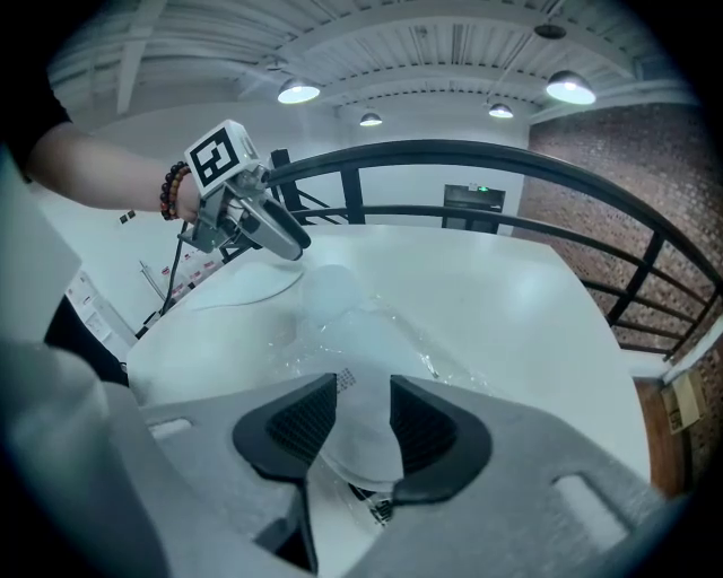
[request] The spot at [221, 272] is how far from the camera? Answer in cm. Leave out the unit.
[reply] 35.6
[request] I'm trying to tell which is farther from the camera, the spot at [410, 160] or the spot at [381, 241].
[reply] spot at [410, 160]
[request] distance between the spot at [339, 195] and the spot at [472, 202]? Answer in cm. Leave out the unit.
[reply] 405.7
[request] How far into the scene is the spot at [401, 182], counting from the camera? Answer in cm. Leave out the unit.
[reply] 449.7
[request] Tell me the distance between the camera and the spot at [472, 202]. Answer in cm. Leave out the unit.
[reply] 435.0
[request] camera to the spot at [315, 323] distance pls
Answer in cm. Leave out the unit.
[reply] 20.2
[request] Guess how far the spot at [339, 195] is from the lens. Answer in cm. Leave out the unit.
[reply] 460.8
[request] How far is the spot at [410, 160] from the spot at [381, 241]? Answer in cm. Leave out the unit.
[reply] 33.7
